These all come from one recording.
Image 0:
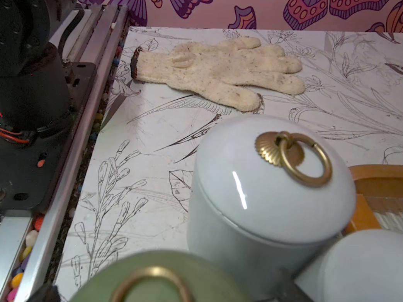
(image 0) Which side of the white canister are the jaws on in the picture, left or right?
left
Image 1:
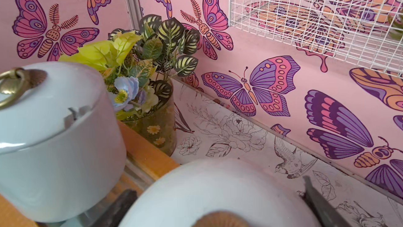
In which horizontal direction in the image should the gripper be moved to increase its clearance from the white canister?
right
